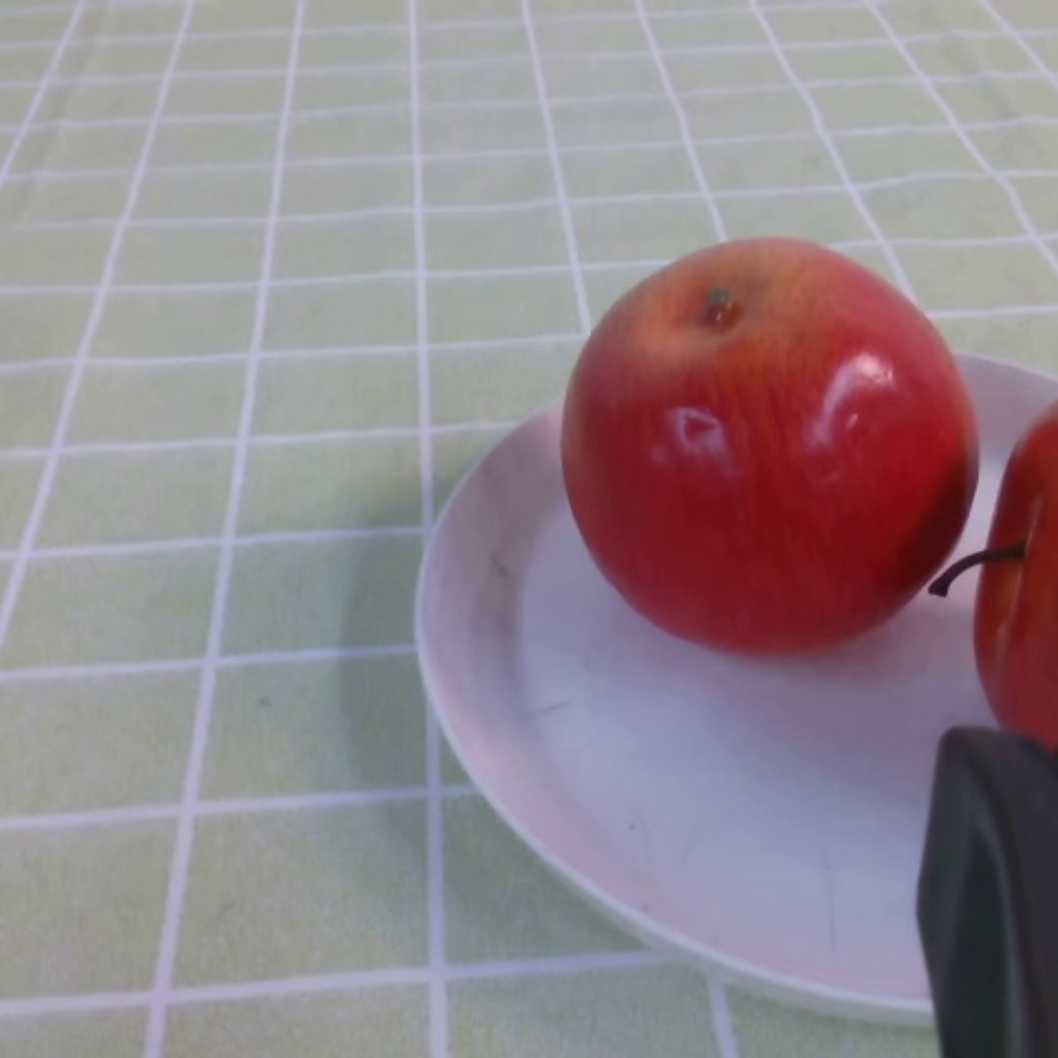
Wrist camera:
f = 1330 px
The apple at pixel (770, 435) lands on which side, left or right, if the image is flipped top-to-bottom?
Right
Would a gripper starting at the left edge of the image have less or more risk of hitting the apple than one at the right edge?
Less
